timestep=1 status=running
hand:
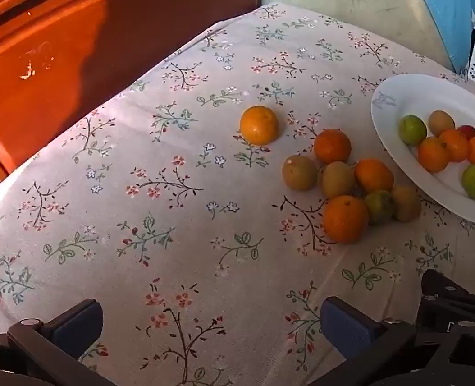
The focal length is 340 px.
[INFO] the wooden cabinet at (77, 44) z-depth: 28 centimetres
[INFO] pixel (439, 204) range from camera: 26 centimetres
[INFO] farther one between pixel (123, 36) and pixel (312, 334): pixel (123, 36)
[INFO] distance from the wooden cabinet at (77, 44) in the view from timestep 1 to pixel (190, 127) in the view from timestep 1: 14 centimetres
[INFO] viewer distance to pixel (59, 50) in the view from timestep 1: 26 centimetres
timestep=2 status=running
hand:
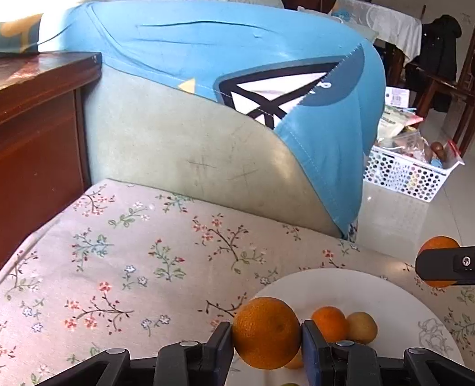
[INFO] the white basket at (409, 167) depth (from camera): 112 centimetres
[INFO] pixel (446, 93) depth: 168 centimetres
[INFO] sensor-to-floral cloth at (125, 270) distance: 29 centimetres
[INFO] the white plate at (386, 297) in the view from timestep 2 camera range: 28 centimetres
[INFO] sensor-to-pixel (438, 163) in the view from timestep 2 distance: 111 centimetres
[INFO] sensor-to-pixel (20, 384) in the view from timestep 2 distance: 19 centimetres
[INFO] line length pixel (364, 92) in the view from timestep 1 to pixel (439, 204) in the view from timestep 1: 15 centimetres
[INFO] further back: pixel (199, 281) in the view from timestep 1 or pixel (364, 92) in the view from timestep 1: pixel (364, 92) in the view from timestep 1
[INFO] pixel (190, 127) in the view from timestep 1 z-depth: 31 centimetres
